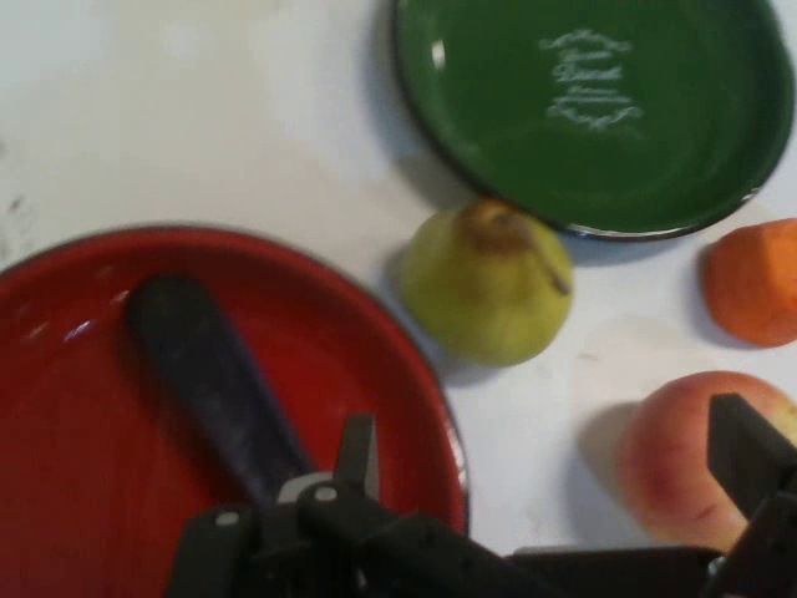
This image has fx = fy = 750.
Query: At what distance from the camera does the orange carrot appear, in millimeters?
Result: 365 mm.
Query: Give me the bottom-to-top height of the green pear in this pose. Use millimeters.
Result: 92 mm.
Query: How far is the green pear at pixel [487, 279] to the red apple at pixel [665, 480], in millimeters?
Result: 107 mm.
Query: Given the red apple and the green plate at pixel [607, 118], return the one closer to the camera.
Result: The red apple.
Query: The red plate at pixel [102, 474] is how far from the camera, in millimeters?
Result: 328 mm.
